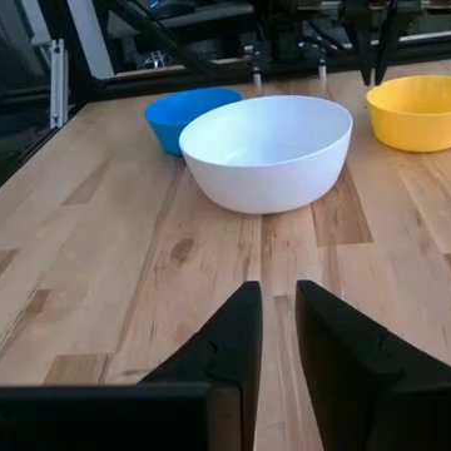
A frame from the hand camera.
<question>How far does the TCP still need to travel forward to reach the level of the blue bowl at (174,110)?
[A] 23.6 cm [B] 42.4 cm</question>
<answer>B</answer>
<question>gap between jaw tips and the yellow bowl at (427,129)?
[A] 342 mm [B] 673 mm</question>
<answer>A</answer>
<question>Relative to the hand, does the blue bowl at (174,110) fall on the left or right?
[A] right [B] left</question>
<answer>B</answer>
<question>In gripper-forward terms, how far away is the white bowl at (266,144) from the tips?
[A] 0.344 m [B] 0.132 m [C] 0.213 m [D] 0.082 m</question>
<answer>A</answer>
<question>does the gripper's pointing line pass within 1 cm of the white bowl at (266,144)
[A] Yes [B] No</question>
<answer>B</answer>
